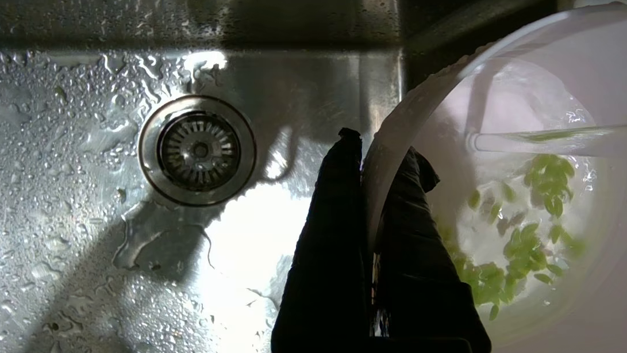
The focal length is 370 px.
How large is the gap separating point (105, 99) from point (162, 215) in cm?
12.8

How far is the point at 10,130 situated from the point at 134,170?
11.3cm

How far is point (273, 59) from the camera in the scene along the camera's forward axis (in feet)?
1.30

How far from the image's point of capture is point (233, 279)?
1.392 ft

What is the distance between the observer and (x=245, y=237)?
1.378 feet

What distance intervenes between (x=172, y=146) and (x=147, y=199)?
61 mm

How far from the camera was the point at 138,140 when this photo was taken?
385 mm

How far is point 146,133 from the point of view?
0.39 meters

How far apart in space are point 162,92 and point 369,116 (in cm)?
22.0

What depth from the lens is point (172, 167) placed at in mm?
397

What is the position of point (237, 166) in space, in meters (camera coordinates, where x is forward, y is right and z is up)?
(0.411, -0.082, 0.011)

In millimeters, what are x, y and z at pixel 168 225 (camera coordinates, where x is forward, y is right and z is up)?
(403, -154, -52)

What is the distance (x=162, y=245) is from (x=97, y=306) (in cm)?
9.1

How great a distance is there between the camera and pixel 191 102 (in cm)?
39.1

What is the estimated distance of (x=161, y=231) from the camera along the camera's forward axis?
40.3cm

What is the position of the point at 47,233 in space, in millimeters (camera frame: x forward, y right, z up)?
(381, -265, -57)

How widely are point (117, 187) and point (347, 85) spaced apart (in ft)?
0.86

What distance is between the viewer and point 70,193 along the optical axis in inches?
14.96
